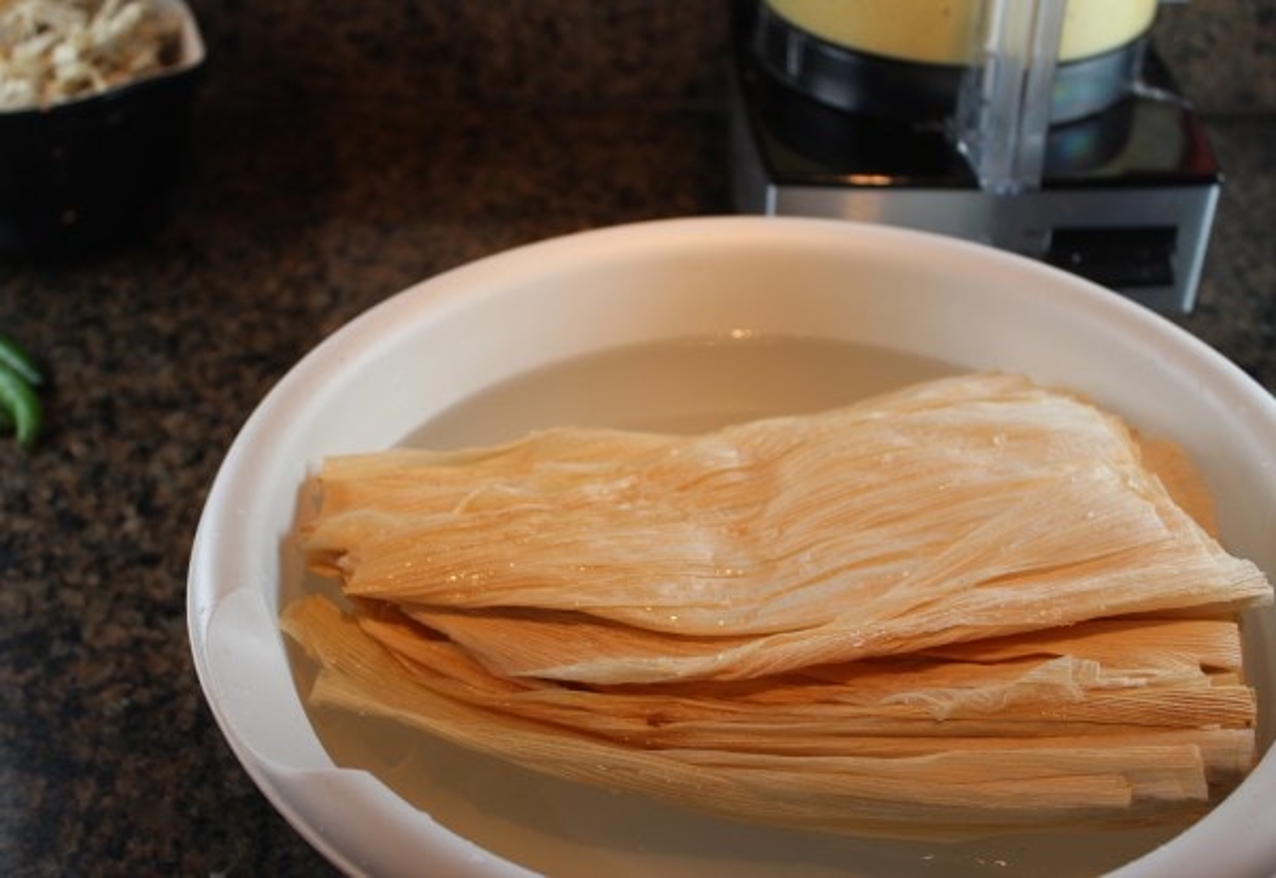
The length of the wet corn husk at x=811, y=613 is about 21 cm.
